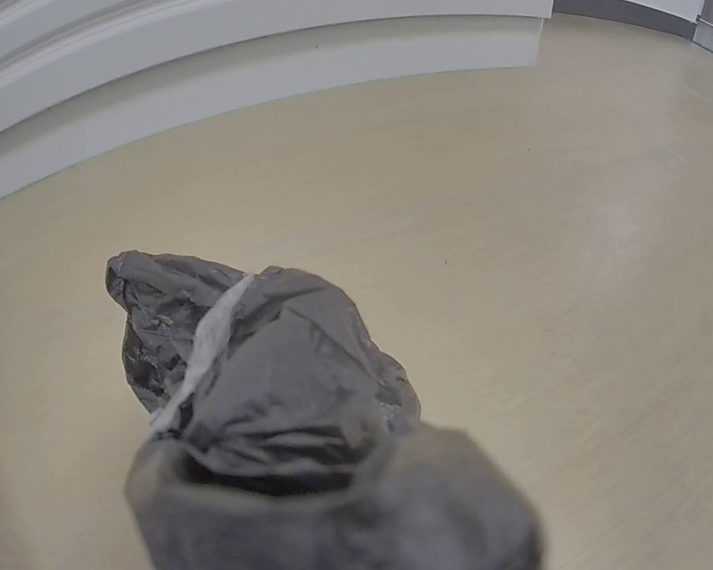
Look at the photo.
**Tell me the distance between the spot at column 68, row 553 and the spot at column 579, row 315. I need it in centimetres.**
It comes to 30.4 centimetres.

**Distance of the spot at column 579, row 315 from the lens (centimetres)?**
The camera is 19.6 centimetres from the spot at column 579, row 315.

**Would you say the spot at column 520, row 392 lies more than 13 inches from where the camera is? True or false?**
false

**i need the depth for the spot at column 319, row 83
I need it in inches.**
The camera is 16.3 inches from the spot at column 319, row 83.

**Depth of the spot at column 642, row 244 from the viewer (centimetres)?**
About 23.6 centimetres from the camera.

